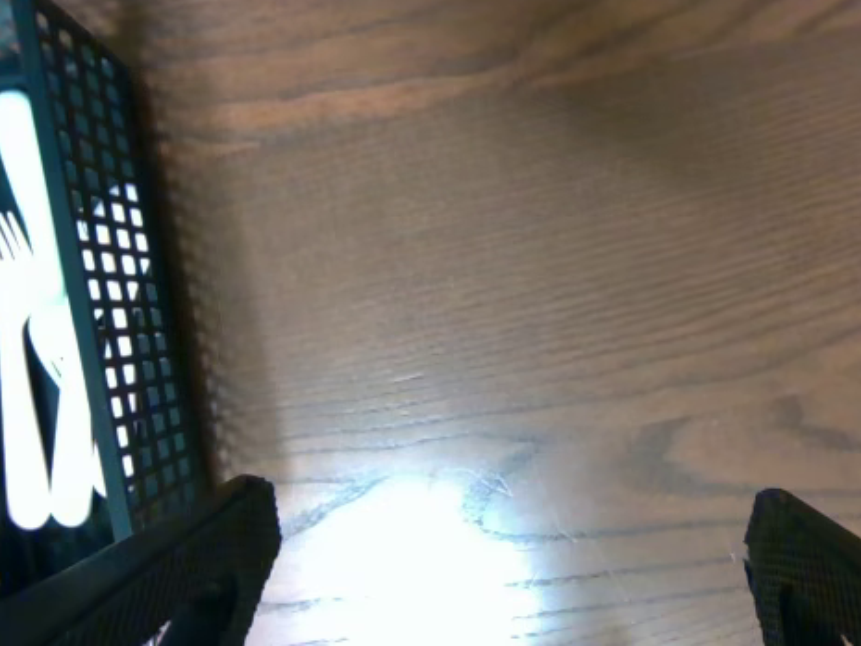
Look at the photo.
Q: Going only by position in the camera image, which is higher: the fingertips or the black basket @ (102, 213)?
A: the black basket @ (102, 213)
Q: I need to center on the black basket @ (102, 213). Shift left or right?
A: left
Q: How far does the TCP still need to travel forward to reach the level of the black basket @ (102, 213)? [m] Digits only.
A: 0.178
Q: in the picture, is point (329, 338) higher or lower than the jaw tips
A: higher
